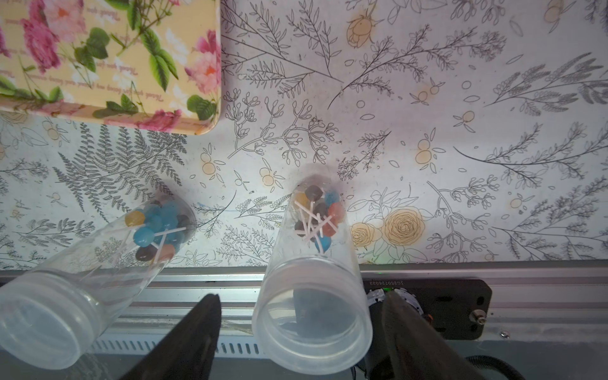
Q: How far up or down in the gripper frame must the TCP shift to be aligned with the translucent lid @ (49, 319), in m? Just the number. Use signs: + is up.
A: -0.021
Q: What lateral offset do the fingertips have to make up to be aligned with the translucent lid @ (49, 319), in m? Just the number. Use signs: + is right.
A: -0.133
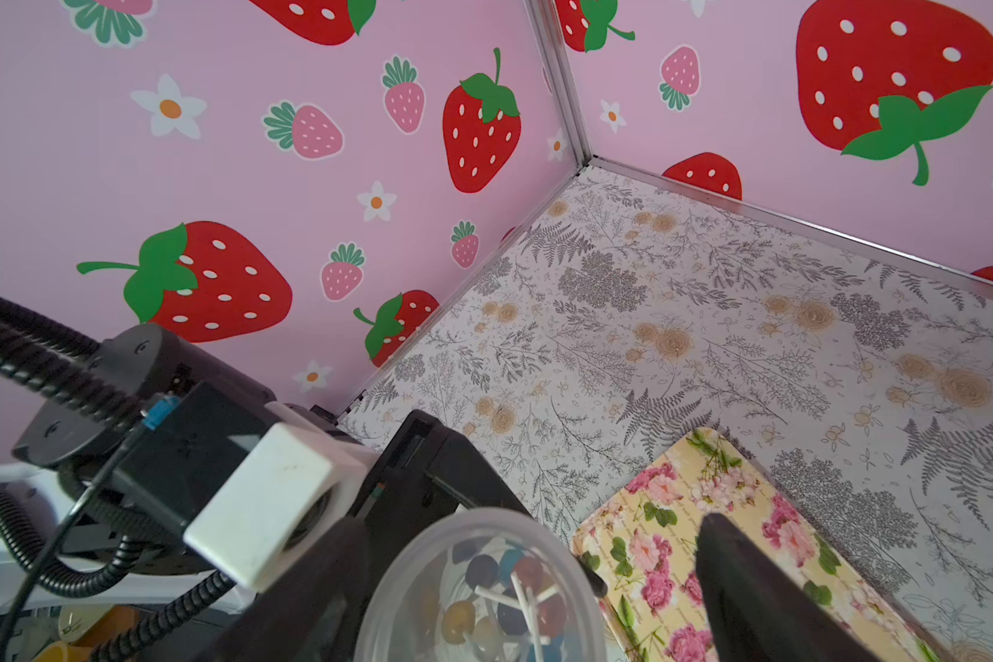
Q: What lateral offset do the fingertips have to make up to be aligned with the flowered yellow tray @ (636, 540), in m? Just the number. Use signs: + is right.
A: 0.119
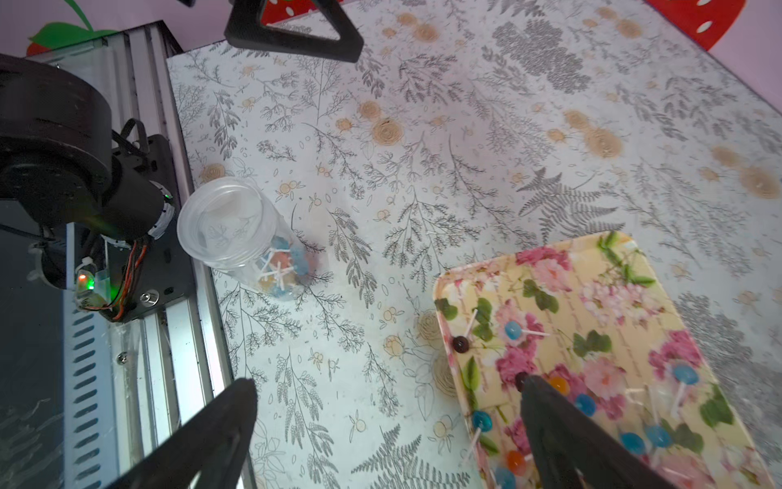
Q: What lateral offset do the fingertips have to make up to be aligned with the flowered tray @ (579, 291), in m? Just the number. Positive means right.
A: 0.188
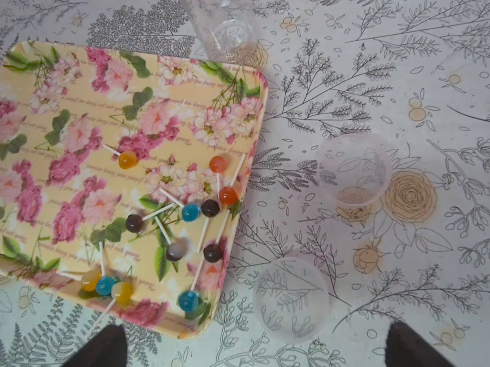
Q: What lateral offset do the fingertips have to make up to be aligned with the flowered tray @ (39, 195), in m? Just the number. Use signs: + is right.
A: -0.208
